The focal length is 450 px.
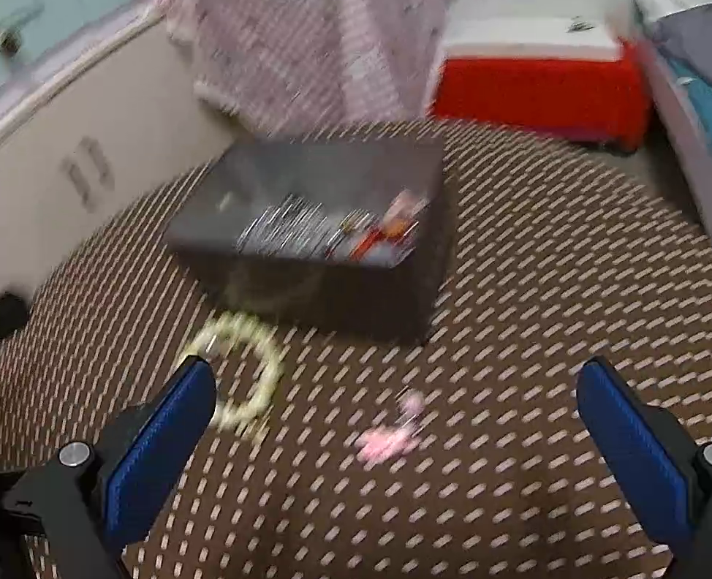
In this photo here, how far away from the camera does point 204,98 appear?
1.07 metres

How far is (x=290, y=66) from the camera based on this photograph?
37.94 inches

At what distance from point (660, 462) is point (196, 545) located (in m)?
0.20

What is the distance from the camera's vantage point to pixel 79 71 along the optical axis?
0.71 meters

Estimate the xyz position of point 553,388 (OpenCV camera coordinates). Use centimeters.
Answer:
(9.3, 5.0, 19.8)

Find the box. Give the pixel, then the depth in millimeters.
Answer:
(323, 234), 204 millimeters

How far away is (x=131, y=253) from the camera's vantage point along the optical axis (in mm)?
341

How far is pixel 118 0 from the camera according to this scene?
820 mm

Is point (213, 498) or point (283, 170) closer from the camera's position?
point (213, 498)

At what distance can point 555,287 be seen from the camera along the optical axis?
0.768 feet

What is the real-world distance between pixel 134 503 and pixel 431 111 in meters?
1.46

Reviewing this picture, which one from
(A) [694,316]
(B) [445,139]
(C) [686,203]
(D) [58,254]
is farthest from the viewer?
(C) [686,203]

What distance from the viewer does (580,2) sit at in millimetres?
1190

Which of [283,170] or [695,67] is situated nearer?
[283,170]

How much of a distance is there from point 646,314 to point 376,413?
0.500 ft

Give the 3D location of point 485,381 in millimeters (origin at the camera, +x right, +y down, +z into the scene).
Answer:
(62, 46, 211)

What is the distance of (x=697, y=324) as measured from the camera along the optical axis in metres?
0.19

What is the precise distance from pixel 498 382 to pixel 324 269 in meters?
0.10
